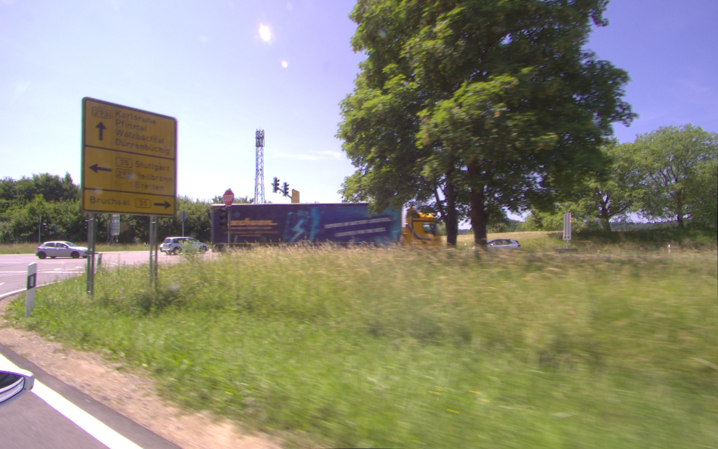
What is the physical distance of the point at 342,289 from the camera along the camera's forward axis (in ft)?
22.6

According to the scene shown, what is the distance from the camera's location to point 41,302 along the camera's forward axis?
7468 mm

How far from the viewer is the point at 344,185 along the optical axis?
1981cm

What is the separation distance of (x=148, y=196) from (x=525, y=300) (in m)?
8.71

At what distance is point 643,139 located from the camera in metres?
47.3

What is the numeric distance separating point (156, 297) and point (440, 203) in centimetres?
1329

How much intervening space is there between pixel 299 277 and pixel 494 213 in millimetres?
9983

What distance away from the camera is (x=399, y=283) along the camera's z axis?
688 centimetres

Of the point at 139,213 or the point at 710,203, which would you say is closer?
the point at 139,213

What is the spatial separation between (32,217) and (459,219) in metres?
65.6

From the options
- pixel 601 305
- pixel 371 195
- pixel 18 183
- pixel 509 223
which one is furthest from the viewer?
pixel 18 183

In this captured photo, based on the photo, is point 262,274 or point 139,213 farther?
point 139,213

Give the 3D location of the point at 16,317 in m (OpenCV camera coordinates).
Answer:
(-6.38, 1.53, 6.83)

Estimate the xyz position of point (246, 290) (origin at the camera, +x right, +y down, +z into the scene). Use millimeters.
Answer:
(-2173, 1104, 7086)

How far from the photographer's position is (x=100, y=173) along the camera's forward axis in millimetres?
8383

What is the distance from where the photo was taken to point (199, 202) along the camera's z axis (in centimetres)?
7883

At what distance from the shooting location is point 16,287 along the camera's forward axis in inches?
434

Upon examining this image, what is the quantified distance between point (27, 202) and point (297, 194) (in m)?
51.5

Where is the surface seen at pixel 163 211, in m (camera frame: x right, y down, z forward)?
(-4.96, -0.48, 9.31)

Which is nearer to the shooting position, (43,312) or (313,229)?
(43,312)

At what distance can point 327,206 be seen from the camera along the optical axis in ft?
85.1

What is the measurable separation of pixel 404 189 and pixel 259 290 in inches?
261

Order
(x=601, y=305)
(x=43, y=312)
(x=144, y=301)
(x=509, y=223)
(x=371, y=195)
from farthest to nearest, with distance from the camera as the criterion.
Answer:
(x=371, y=195)
(x=509, y=223)
(x=144, y=301)
(x=43, y=312)
(x=601, y=305)
